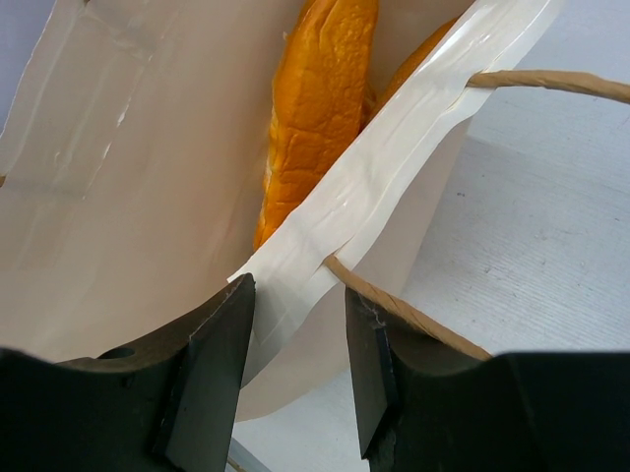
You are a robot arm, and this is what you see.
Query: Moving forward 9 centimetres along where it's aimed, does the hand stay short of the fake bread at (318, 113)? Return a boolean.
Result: true
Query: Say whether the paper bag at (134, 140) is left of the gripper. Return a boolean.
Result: true
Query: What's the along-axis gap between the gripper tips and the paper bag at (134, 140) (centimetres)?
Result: 8.7
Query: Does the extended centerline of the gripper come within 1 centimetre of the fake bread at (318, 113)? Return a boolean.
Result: false
